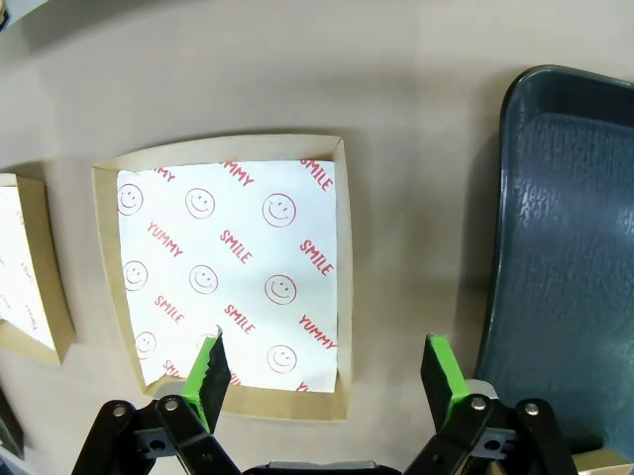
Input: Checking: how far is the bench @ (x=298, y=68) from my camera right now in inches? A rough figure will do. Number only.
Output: 6
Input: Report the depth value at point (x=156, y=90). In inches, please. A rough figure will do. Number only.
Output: 7
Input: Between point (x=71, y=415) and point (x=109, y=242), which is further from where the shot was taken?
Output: point (x=71, y=415)
